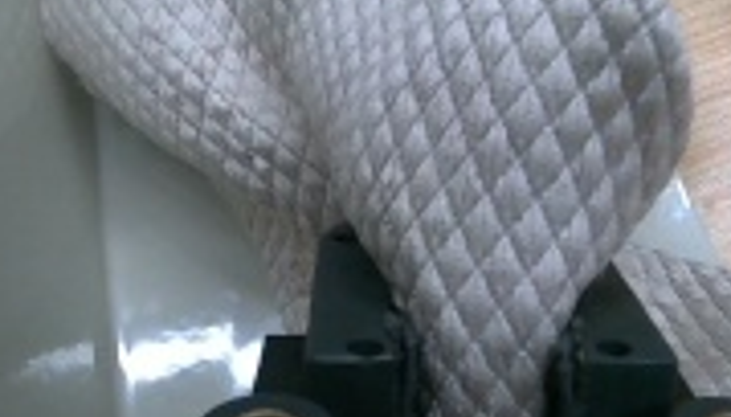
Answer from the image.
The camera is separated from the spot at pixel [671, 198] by 131 millimeters.
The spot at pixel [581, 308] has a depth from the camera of 84 millimeters.
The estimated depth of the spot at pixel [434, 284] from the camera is 84 millimeters.
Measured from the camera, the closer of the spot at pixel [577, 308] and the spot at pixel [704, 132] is the spot at pixel [577, 308].
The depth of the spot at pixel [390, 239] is 87 millimeters.
